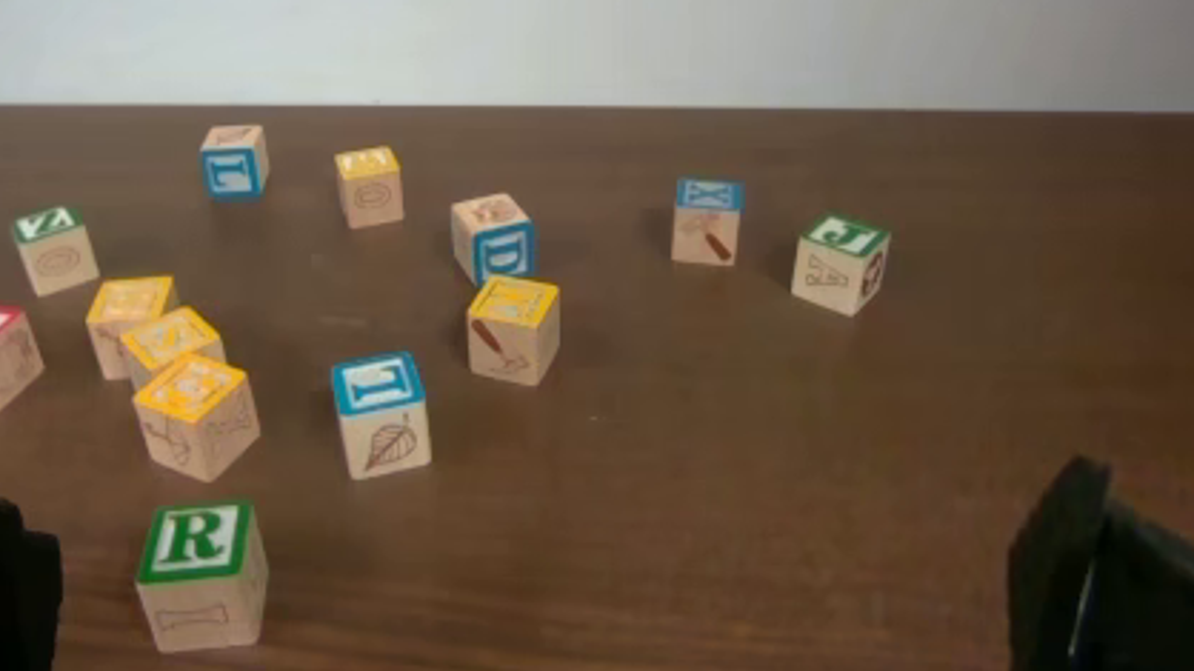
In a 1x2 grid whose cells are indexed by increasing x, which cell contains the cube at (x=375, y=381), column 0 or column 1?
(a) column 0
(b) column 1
(a) column 0

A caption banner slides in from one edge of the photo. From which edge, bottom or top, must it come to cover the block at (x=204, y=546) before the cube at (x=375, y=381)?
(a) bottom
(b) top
(a) bottom

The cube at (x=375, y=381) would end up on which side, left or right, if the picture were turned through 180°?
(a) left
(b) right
(b) right

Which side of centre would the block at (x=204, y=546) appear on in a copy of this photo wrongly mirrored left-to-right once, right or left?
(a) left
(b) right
(b) right

